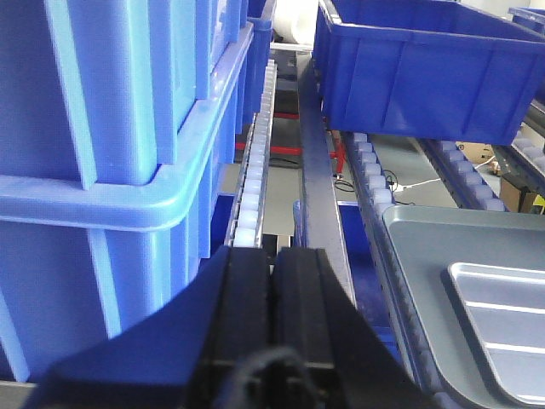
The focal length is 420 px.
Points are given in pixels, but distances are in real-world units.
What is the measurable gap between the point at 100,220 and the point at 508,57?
0.630 metres

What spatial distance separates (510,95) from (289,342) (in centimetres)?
69.3

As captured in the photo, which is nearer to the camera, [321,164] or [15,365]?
[15,365]

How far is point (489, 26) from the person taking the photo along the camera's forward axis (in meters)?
0.812

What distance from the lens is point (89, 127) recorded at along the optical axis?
0.655ft

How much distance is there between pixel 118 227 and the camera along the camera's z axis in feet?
0.656

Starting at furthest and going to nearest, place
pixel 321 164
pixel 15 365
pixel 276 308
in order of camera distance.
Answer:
1. pixel 321 164
2. pixel 15 365
3. pixel 276 308

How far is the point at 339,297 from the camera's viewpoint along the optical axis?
0.305 feet

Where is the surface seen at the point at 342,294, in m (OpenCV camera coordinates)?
(0.018, 0.024, 0.095)

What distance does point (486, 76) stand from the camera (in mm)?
626

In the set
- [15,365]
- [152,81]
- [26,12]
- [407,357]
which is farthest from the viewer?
[407,357]

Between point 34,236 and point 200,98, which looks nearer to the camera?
point 34,236

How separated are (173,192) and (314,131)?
516mm

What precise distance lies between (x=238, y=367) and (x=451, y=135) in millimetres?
696

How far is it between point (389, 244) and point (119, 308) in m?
0.294

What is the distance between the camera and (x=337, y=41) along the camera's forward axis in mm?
615

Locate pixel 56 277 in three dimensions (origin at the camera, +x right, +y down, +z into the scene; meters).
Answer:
(-0.115, 0.051, 0.238)

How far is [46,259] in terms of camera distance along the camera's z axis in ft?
0.754

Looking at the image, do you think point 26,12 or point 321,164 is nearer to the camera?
point 26,12

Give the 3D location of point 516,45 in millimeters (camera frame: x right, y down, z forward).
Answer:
(358, -199, 597)

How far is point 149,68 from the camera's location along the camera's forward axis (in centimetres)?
21.6

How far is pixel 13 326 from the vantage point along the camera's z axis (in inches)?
10.35

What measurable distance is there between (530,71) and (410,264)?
0.406 m
